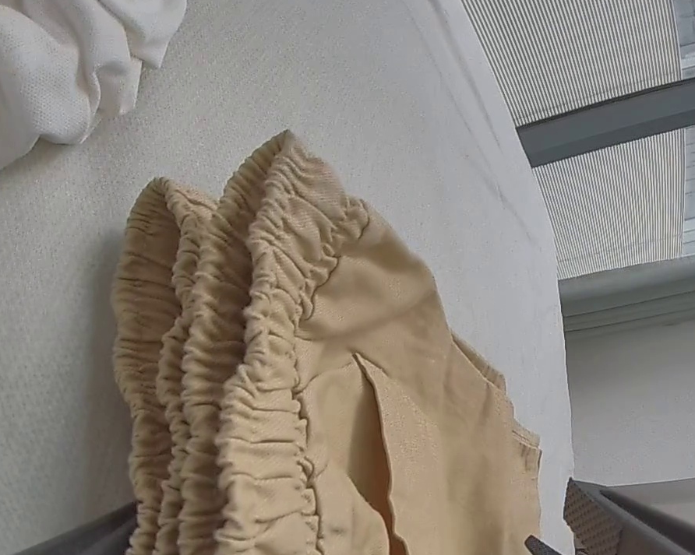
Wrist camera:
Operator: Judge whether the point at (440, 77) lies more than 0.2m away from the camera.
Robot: Yep.
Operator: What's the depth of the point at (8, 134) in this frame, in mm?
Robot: 75mm.
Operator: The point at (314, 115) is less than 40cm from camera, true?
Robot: Yep.
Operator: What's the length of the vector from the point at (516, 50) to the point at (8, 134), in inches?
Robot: 53.3in.
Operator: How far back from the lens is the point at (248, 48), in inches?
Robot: 6.6in.
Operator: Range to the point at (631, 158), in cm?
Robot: 118.4cm.
